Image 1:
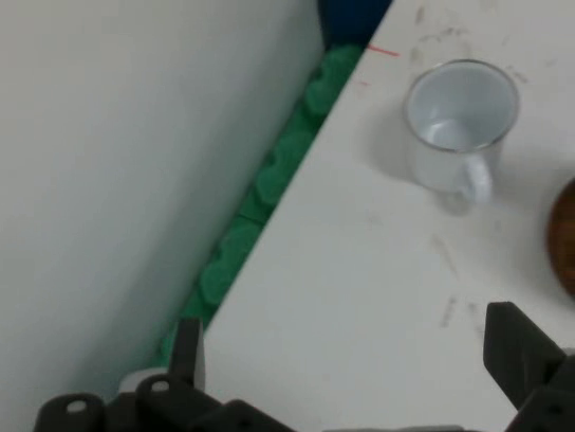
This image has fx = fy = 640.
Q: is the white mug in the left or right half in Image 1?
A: Right.
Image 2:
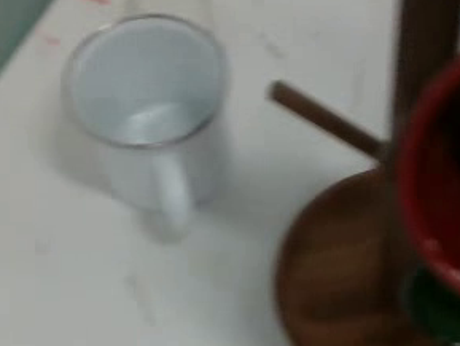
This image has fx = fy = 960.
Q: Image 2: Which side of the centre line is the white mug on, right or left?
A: Left.
